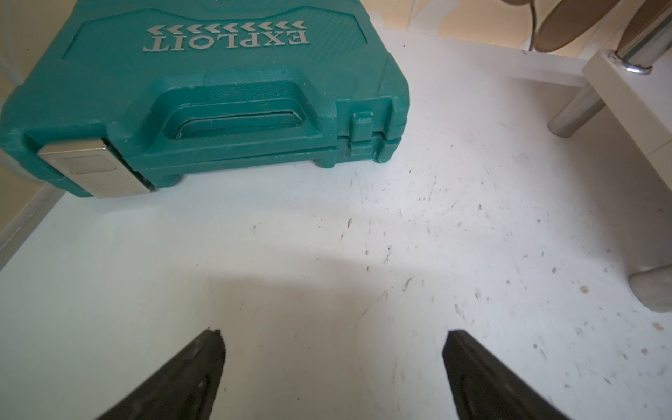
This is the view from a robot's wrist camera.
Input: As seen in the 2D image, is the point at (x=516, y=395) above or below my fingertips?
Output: below
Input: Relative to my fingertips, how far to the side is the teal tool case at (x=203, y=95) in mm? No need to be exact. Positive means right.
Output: -89
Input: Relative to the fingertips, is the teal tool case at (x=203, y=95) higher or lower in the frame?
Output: higher
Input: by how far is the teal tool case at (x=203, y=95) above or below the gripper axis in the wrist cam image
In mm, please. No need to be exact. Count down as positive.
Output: -81
